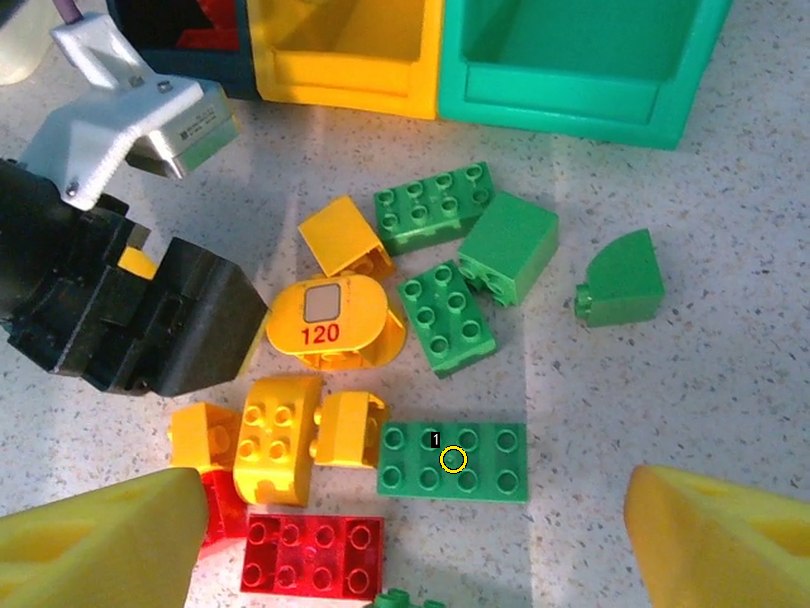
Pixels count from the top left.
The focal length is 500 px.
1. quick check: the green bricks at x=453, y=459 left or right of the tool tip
Right
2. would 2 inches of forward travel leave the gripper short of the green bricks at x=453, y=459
Yes
